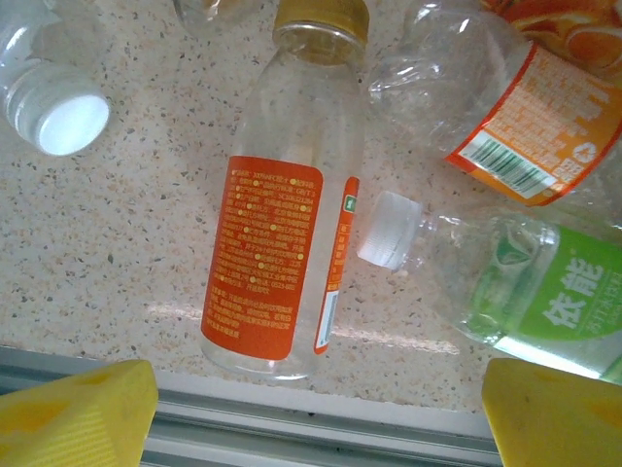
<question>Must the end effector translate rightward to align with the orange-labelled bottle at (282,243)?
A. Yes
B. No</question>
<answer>B</answer>
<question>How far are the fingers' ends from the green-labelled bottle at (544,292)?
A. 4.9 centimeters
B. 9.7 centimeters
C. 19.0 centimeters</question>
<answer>B</answer>
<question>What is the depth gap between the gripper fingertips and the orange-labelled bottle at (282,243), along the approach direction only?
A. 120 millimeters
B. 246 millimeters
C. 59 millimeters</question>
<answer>C</answer>
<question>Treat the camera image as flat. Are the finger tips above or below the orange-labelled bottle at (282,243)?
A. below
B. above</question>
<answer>A</answer>
